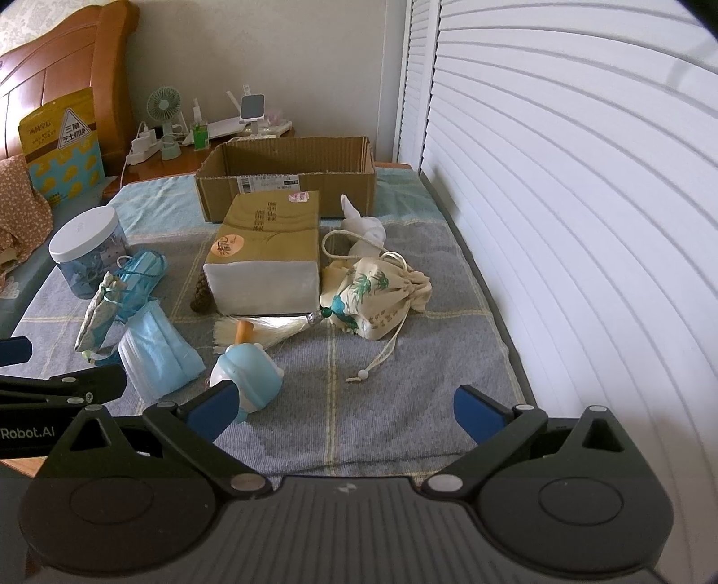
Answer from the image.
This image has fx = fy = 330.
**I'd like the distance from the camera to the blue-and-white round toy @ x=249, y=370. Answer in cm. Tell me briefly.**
Its depth is about 20.6 centimetres.

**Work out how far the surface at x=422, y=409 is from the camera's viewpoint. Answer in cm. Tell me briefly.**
I'd estimate 23.1 centimetres.

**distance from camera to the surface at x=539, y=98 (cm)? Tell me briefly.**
It's 20.7 centimetres away.

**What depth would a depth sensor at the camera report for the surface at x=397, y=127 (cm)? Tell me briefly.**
Approximately 93.7 centimetres.

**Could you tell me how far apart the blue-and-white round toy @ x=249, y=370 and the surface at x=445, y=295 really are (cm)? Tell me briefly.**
About 20.0 centimetres, straight-line.

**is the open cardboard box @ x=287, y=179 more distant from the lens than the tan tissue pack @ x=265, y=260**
Yes.

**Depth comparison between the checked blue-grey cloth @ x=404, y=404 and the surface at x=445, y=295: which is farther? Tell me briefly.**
The surface at x=445, y=295, by depth.

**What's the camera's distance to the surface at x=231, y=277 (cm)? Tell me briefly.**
About 26.2 centimetres from the camera.

